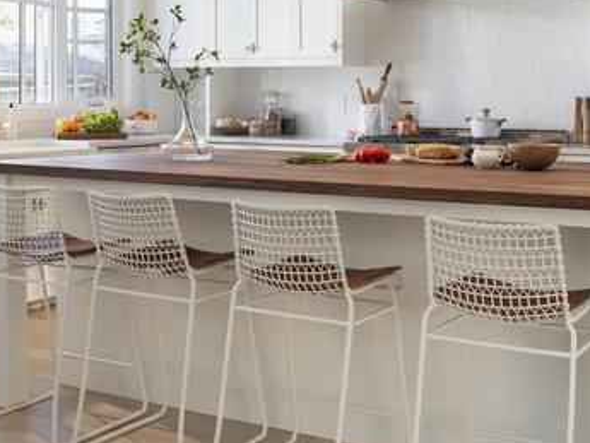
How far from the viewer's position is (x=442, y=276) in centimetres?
273

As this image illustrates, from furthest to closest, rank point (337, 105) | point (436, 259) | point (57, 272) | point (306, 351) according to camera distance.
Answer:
point (337, 105)
point (57, 272)
point (306, 351)
point (436, 259)

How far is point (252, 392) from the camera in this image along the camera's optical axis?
12.0ft

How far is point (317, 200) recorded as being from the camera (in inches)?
122

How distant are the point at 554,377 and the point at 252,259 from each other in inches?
38.5

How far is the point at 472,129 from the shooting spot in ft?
18.3

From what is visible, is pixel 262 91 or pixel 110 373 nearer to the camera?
pixel 110 373

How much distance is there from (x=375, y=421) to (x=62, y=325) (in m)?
1.32

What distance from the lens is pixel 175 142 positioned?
4014mm

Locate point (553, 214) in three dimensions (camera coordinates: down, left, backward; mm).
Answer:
(-18, -687, -2646)

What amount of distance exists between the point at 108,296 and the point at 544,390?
1761 millimetres

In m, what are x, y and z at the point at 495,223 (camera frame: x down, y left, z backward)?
(0.00, -0.51, -2.56)

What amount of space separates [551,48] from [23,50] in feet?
10.3

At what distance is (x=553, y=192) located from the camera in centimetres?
262

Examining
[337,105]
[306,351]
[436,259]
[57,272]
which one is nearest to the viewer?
[436,259]

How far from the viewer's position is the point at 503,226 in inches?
99.0

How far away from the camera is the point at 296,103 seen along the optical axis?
666 centimetres

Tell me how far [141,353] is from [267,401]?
60 centimetres

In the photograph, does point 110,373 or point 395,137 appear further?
point 395,137

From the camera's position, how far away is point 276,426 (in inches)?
142

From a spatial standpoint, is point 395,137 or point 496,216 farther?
point 395,137

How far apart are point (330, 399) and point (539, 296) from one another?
113 cm

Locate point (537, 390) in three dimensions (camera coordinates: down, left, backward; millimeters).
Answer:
(513, -739, -3068)
